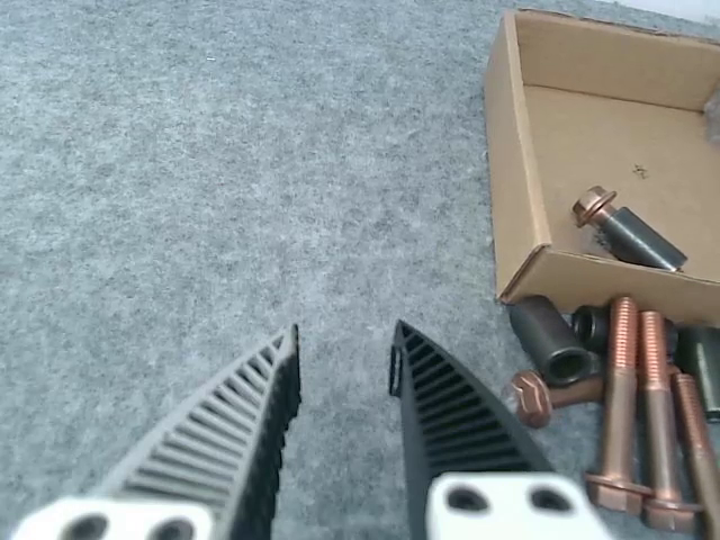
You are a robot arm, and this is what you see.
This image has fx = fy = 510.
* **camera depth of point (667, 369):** 176 mm
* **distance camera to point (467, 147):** 222 mm
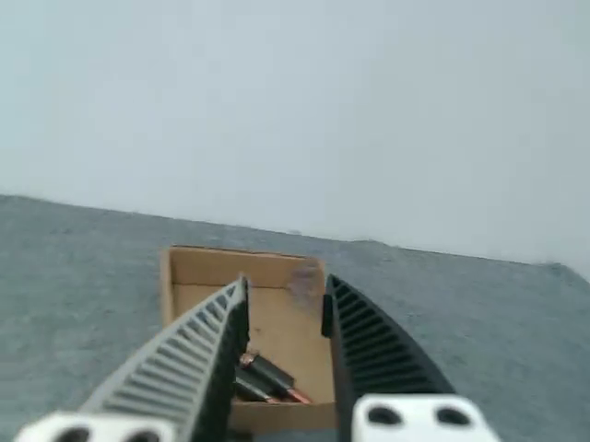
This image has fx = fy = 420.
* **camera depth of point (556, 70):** 485 mm
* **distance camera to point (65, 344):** 294 mm
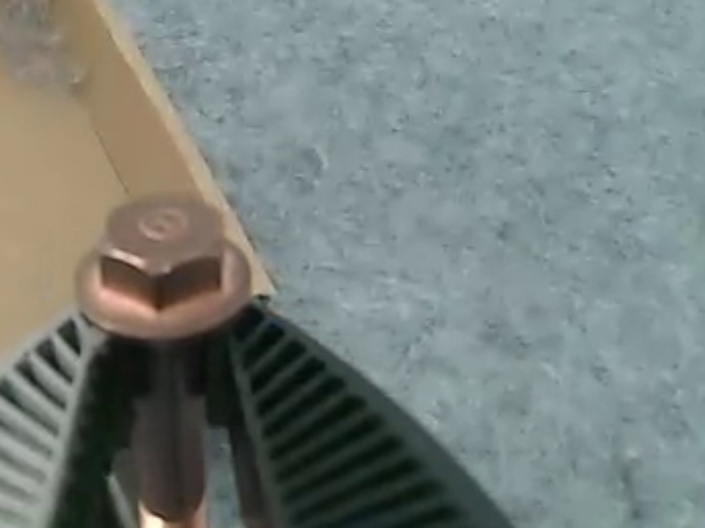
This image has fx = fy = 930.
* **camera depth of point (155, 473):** 133 mm
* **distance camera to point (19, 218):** 306 mm
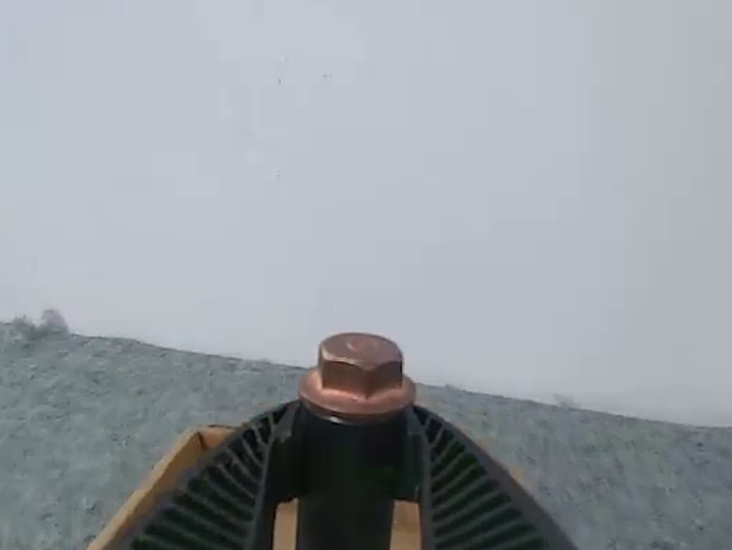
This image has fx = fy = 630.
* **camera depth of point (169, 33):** 358 mm
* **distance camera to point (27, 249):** 447 mm
